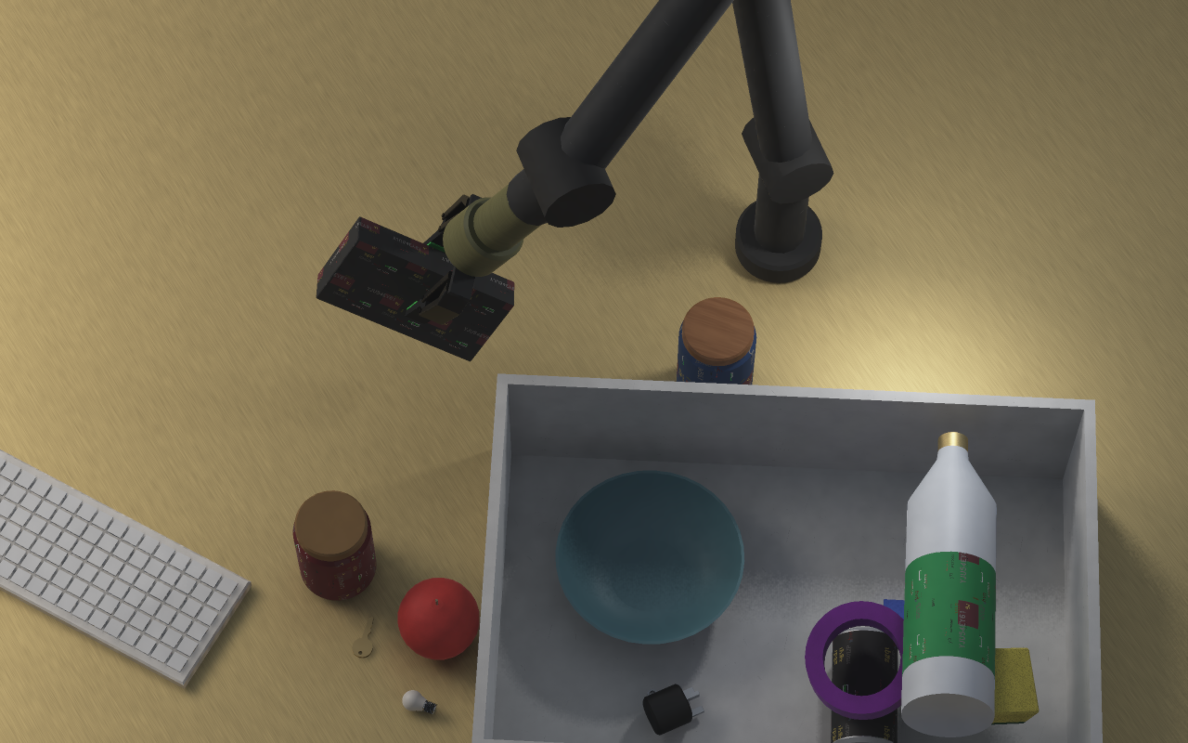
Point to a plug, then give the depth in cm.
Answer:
[670,708], 327.3 cm

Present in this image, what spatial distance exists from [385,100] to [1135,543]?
0.957 m

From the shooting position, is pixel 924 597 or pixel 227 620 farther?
pixel 227 620

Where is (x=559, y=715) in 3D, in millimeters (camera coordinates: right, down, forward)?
(-35, 347, 3309)

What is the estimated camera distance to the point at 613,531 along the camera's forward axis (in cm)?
338.9

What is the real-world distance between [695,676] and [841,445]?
28.3 cm

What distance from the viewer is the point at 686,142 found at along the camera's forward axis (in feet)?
11.855

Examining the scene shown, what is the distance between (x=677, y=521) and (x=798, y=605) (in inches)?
5.98

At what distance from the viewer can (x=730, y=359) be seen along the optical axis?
10.922 ft

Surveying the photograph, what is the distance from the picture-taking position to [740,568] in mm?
3325

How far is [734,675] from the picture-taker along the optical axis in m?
3.329

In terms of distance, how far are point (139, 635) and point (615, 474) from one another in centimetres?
52.0

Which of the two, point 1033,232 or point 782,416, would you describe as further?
point 1033,232

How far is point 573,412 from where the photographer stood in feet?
10.965

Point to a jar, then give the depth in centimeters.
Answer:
(716,344), 333.4 centimeters

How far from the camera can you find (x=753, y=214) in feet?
11.590

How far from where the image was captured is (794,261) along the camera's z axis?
3507 mm

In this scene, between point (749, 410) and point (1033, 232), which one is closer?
point (749, 410)

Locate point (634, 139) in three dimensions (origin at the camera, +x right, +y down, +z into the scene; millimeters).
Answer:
(45, -256, 3615)
